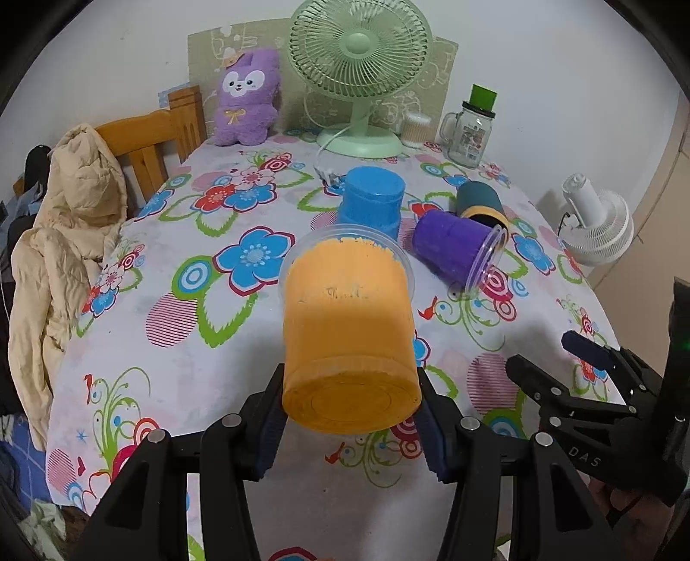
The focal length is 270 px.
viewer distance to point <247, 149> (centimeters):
42.7
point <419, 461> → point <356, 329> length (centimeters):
13.2
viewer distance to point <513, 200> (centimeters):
41.6
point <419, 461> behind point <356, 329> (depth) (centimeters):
6.8
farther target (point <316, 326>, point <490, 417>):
point <490, 417>
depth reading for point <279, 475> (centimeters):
14.4
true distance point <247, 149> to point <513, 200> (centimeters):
52.4
